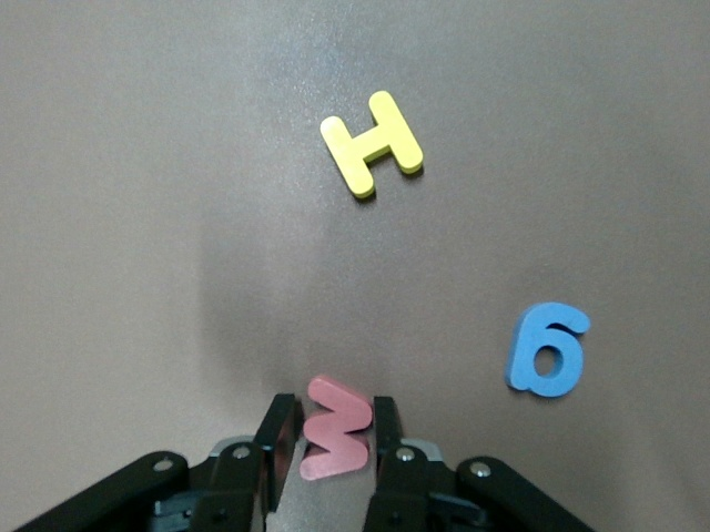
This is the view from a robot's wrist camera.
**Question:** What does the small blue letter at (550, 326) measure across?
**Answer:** Around 2.4 cm, I'd say.

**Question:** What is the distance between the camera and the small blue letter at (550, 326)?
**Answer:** I'd estimate 15.4 cm.

